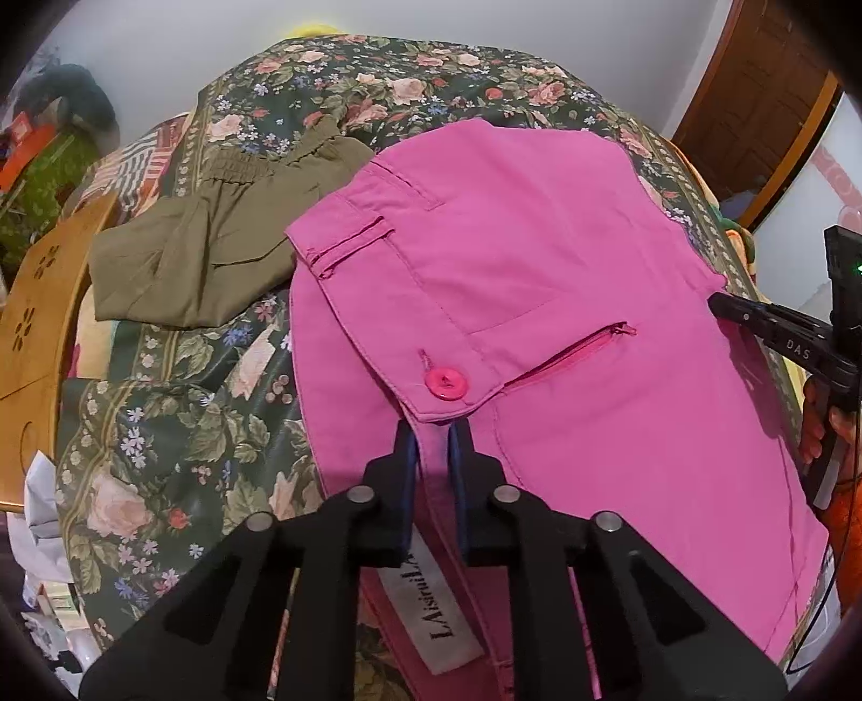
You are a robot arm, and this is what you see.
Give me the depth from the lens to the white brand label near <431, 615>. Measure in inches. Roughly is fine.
3 inches
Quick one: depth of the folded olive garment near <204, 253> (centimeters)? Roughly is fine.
25 centimeters
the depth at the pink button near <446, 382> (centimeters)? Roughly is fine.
13 centimeters
